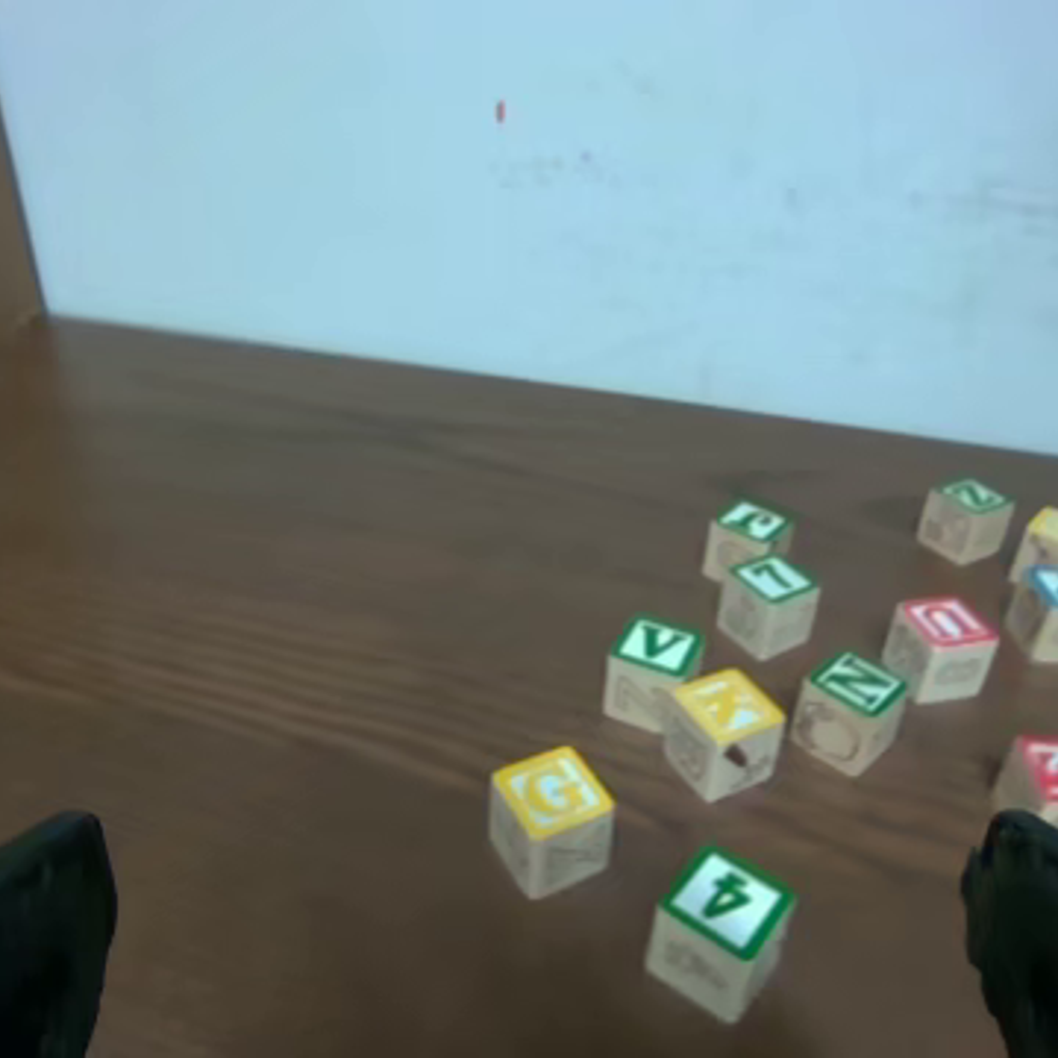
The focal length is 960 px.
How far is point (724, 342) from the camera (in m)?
0.599
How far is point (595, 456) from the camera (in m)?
0.556
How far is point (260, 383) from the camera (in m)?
0.627
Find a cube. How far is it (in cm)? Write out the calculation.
Location: (944, 645)
Endpoints: (921, 704), (955, 601)
Size in pixels = √((955 - 921)² + (704 - 601)²) = 108 px
True size ≈ 4.5 cm
Distance = focal length × true size / size in pixels = 960 × 4.5 / 108 = 40.0 cm
